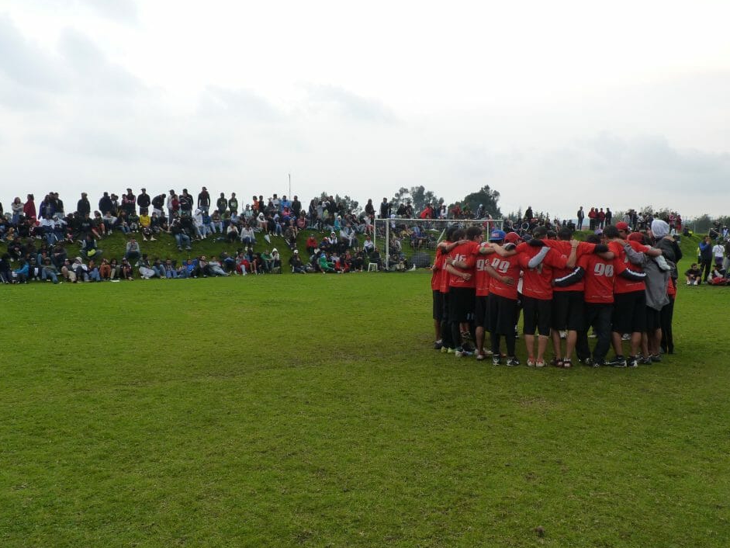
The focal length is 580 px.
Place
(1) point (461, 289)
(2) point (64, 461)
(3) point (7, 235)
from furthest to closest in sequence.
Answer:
(3) point (7, 235) → (1) point (461, 289) → (2) point (64, 461)

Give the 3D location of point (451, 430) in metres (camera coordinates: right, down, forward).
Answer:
(0.86, 1.54, 5.73)

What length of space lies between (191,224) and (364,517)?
2625 centimetres

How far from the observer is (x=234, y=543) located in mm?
3786

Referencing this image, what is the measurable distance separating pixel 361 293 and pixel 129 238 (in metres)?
14.8

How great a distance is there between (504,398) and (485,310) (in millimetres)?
2081

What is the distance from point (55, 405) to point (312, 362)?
3.43m

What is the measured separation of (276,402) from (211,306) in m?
8.63

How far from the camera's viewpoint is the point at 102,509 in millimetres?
4237

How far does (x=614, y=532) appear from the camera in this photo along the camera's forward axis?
390 cm

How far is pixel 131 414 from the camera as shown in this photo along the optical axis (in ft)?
20.5

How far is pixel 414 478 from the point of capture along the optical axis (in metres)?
4.68

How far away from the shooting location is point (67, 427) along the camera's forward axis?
5877 mm

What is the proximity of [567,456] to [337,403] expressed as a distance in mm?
2594

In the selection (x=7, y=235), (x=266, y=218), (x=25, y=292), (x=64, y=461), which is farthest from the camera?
(x=266, y=218)

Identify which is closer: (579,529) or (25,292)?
(579,529)

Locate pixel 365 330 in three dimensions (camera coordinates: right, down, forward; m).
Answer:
(0.02, 1.10, 11.37)

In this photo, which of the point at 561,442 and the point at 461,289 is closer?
the point at 561,442

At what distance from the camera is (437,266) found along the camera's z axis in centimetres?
943

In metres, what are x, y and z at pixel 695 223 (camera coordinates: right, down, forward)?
(30.04, -4.55, 52.76)

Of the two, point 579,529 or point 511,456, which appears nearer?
point 579,529

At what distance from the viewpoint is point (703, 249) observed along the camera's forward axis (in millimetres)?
20092

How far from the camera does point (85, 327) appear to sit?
37.8 feet
